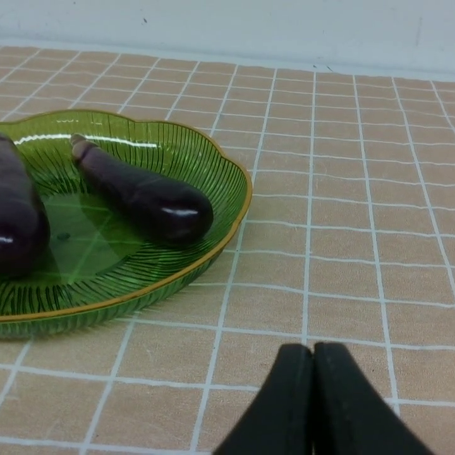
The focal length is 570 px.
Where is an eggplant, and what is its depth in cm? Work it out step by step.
Location: (159, 203)
Opposite edges: (124, 217), (146, 169)
Size in pixels = √((146 - 124)² + (217 - 169)²) = 53 px
True size ≈ 3.6 cm
Distance = focal length · true size / size in pixels = 570 · 3.6 / 53 = 38.7 cm
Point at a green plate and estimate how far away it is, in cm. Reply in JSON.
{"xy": [109, 273], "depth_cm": 36.7}
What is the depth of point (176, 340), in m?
0.322
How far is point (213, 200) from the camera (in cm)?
40.9
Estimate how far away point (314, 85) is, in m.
0.688
